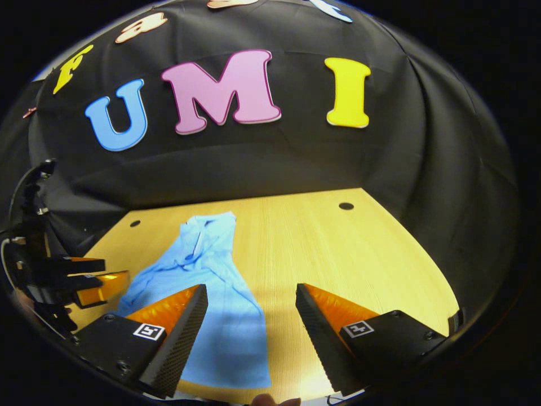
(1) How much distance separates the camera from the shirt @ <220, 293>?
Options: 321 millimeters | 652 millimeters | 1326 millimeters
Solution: 321 millimeters
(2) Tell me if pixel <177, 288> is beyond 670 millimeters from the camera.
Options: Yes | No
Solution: No
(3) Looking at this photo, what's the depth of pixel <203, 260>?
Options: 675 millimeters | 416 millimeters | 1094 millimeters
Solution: 416 millimeters
